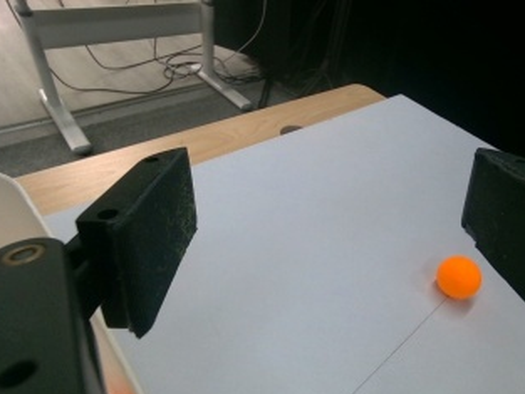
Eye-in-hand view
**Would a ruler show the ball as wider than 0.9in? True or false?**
true

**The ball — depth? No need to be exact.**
The camera is 13in from the ball.

